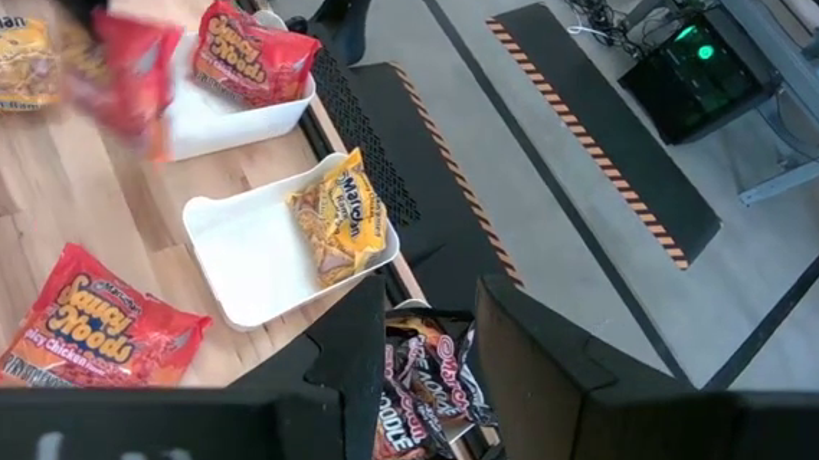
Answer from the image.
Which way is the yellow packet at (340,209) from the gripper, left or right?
left
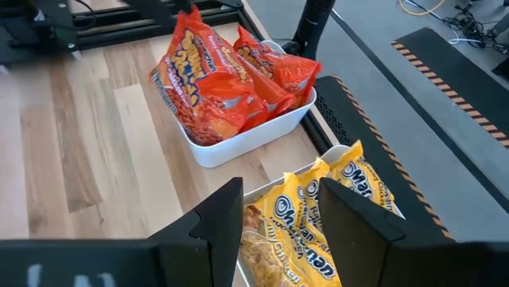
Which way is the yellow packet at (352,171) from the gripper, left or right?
right
